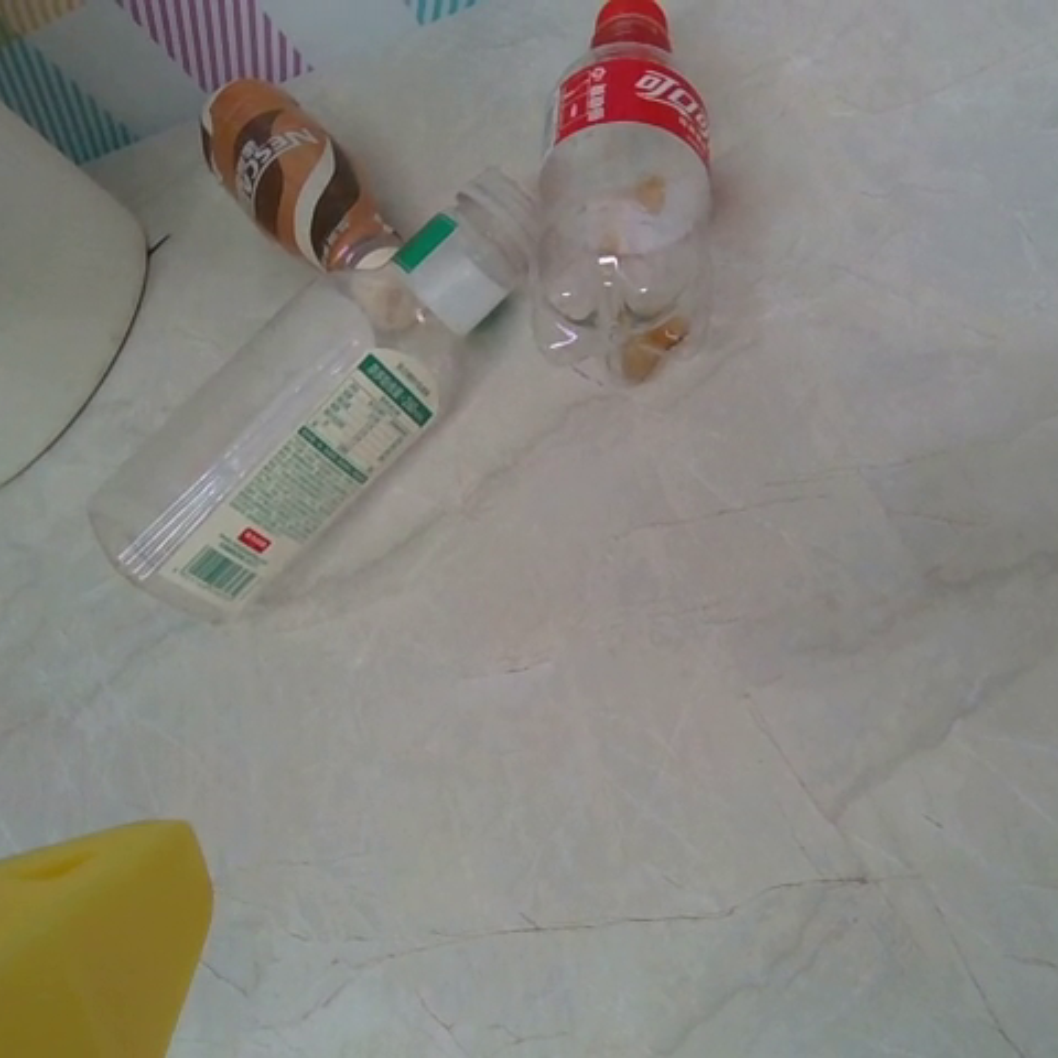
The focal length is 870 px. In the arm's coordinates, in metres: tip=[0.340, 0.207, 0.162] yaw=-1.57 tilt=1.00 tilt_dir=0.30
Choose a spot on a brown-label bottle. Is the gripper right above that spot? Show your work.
Brown-label bottle: pixel (294, 177)
Going straight down, the gripper lands at: (886, 924)
Error right in the picture: about -0.203 m
Error up in the picture: about 0.304 m
Picture right, in the arm's axes = (cos(yaw), sin(yaw)) = (cos(-1.57), sin(-1.57)) = (0.001, -1.000)
Picture up, in the arm's axes = (-sin(yaw), cos(yaw)) = (1.000, 0.001)
Move = error right * picture right + error up * picture up = -0.203 * (0.001, -1.000) + 0.304 * (1.000, 0.001) = (0.304, 0.203) m
New position = tip + move = (0.340, 0.207) + (0.304, 0.203) = (0.644, 0.410) m
Distance to move = sqrt(0.304^2 + 0.203^2) = 0.366 m
Lined up (within 0.02 m)? 0.366 >= 0.02, so no
